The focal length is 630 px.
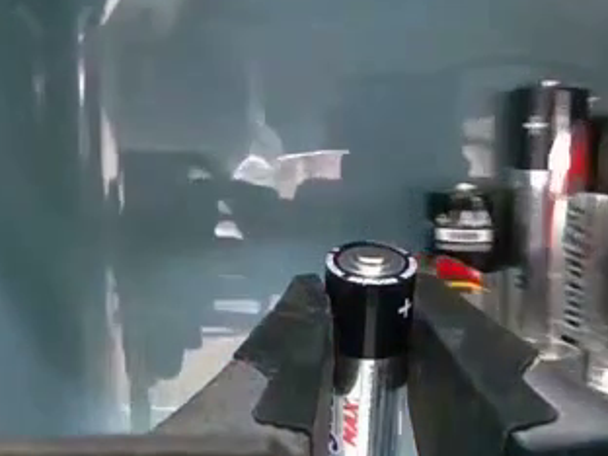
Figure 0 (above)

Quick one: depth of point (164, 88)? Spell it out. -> thirteen centimetres
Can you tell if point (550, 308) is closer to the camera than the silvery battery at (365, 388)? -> nope
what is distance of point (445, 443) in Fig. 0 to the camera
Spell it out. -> eight centimetres
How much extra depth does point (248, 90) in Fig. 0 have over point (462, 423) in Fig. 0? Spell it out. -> six centimetres
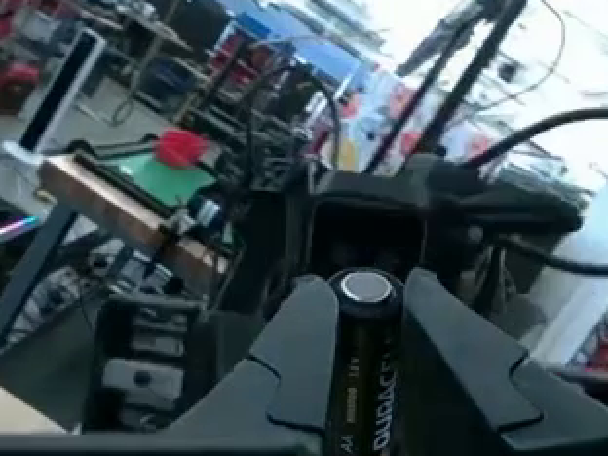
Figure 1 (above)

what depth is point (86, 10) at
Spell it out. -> four hundred eighty-nine centimetres
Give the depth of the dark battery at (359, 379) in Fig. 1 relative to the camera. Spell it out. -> ten centimetres
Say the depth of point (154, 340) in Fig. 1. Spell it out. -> twenty-four centimetres
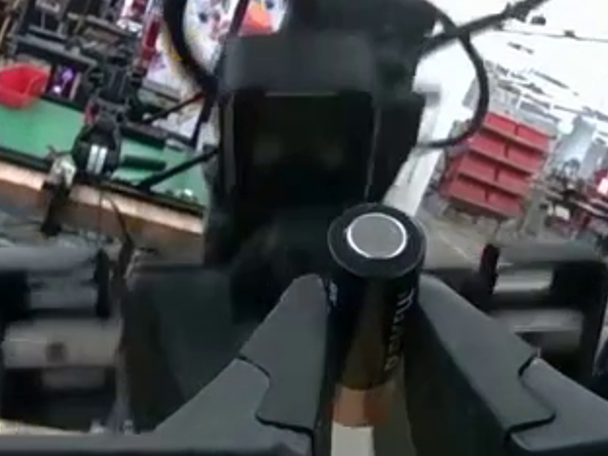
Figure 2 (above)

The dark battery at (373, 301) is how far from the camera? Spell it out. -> nine centimetres
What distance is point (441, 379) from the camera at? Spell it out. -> eight centimetres
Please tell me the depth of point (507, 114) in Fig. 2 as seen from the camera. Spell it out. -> five hundred forty-one centimetres
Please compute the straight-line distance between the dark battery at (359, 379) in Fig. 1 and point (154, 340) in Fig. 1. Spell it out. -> fifteen centimetres
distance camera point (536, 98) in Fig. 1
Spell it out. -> four hundred seventy-six centimetres
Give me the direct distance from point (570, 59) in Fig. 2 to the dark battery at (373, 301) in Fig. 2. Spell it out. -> five hundred fifty-seven centimetres
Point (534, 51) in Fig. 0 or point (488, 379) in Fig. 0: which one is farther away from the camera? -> point (534, 51) in Fig. 0
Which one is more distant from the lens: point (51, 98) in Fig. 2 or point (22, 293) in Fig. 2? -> point (51, 98) in Fig. 2
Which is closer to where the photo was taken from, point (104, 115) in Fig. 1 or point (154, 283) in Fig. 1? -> point (154, 283) in Fig. 1
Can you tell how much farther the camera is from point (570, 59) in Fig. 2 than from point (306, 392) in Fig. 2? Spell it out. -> four hundred ninety-seven centimetres
